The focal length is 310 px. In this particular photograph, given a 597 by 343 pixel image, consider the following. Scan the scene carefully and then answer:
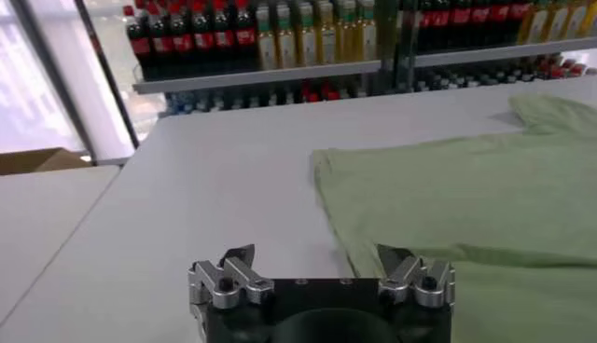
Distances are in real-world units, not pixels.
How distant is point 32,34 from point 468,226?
6.631ft

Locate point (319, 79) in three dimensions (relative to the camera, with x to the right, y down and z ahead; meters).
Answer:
(0.086, -0.400, 1.275)

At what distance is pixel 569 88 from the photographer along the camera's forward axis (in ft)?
1.993

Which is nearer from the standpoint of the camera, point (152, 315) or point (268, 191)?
point (152, 315)

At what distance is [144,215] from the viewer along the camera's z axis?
1.245 ft

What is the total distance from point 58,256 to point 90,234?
0.120 ft

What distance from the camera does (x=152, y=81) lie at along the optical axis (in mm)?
1072

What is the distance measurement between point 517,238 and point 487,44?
1.101m

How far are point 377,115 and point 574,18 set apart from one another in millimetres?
1095

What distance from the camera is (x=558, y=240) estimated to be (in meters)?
0.302

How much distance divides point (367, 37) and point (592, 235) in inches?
37.03

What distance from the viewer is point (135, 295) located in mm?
284

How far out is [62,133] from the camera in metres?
1.799

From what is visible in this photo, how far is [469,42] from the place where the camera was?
3.684ft

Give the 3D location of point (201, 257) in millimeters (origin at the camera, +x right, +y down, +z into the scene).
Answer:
(-101, 84, 318)

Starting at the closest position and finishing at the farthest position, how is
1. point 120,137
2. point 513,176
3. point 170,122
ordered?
1. point 513,176
2. point 170,122
3. point 120,137

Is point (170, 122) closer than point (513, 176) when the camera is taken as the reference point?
No

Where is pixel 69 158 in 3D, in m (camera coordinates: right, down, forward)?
(-1.309, -0.100, 1.740)

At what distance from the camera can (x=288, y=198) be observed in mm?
389

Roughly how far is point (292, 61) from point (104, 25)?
99.4cm

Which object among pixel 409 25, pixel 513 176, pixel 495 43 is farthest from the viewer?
pixel 495 43

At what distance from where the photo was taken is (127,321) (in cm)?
26.4

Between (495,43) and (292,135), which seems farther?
(495,43)
